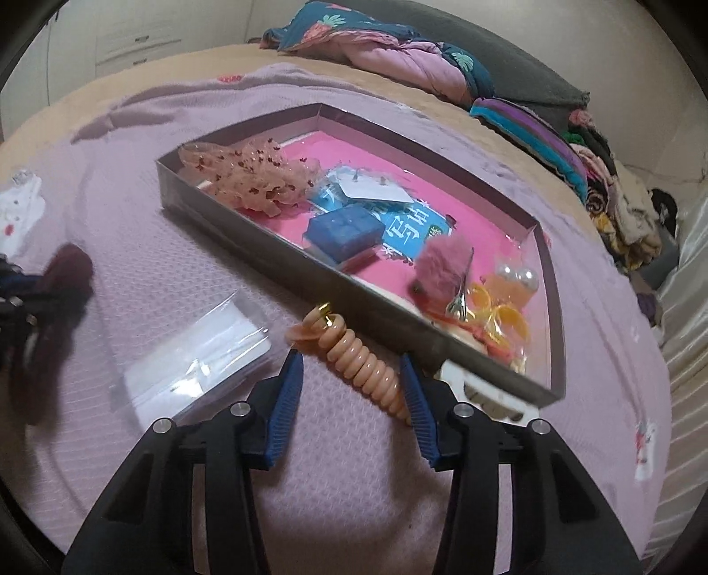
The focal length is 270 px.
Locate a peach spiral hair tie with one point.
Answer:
[340, 340]

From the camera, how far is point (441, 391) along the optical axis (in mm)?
90

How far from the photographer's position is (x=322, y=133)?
0.288 m

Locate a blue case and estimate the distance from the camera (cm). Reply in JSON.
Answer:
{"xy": [345, 230], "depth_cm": 14.9}

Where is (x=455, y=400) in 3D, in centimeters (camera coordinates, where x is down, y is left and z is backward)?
(3.8, -3.6, -8.4)

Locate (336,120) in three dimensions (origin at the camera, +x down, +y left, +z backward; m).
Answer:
(-0.203, 0.018, -0.276)

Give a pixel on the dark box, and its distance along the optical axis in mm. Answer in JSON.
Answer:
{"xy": [376, 301], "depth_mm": 115}

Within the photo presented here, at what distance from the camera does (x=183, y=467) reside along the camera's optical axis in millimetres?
56

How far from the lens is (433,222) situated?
22.4 centimetres

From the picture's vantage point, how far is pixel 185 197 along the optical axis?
5.08 inches

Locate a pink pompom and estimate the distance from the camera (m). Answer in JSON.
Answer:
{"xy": [442, 270], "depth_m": 0.144}

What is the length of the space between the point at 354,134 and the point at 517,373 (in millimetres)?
291

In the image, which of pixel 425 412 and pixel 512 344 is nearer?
pixel 425 412

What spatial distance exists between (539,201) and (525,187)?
0.041 metres

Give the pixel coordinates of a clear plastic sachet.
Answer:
(199, 358)

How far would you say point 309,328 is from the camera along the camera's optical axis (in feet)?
0.396

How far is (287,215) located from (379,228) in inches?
2.57

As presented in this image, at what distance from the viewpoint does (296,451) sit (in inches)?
3.90

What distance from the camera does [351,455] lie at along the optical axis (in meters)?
0.104

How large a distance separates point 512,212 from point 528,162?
668 mm

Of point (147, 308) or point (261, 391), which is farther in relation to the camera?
point (147, 308)

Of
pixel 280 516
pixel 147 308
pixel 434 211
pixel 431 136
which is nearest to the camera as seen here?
pixel 280 516
